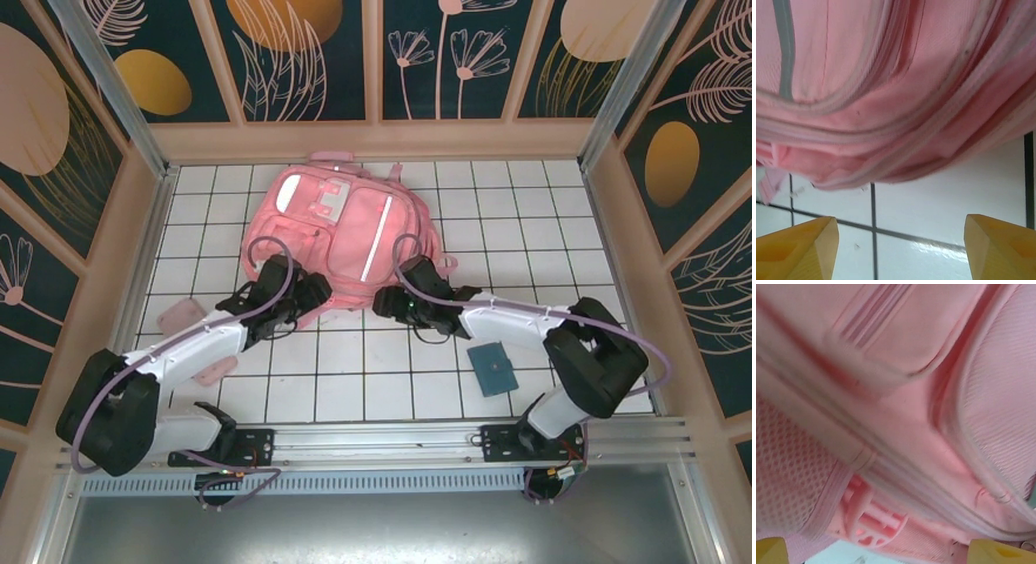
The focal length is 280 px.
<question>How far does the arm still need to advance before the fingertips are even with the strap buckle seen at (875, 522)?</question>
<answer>about 4.1 centimetres</answer>
